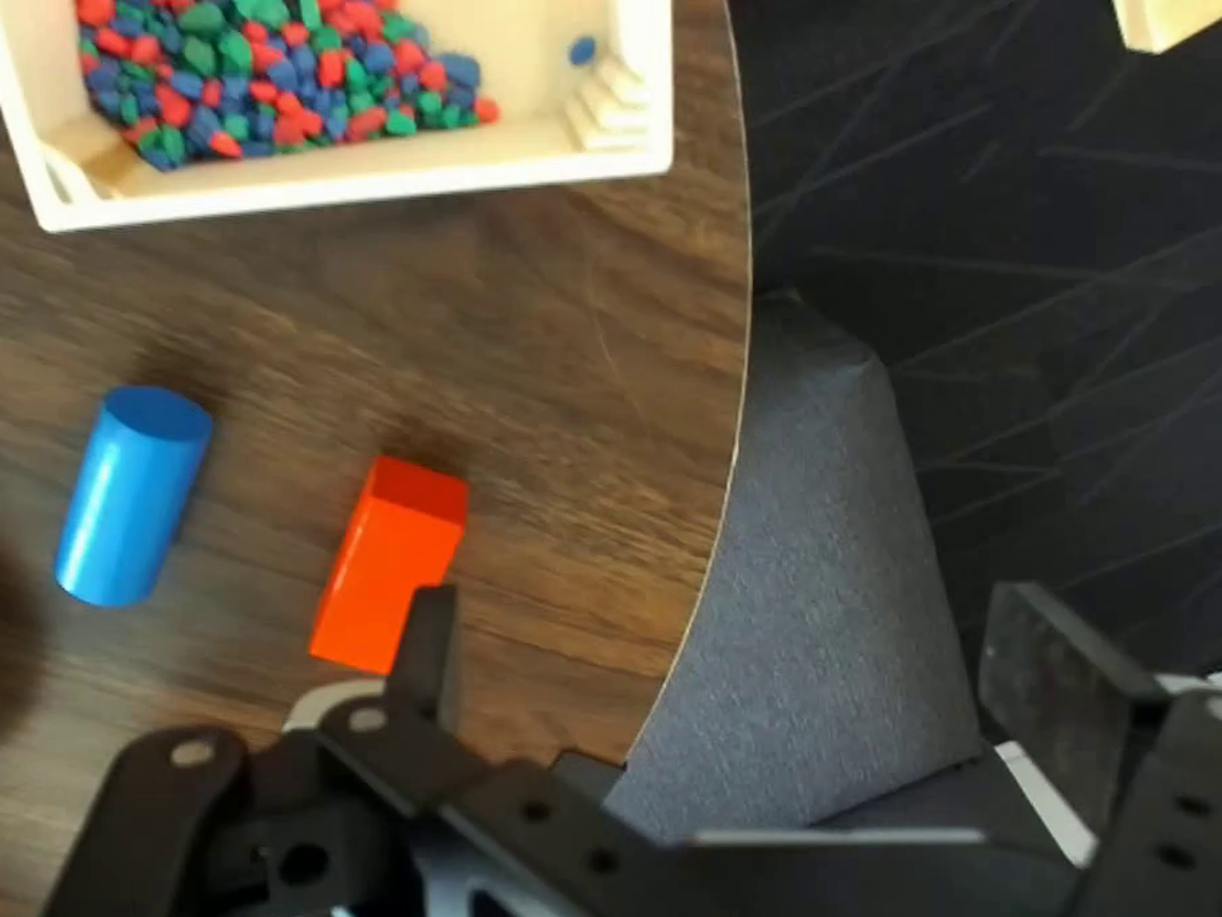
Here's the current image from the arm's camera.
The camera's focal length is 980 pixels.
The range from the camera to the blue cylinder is 11 inches.
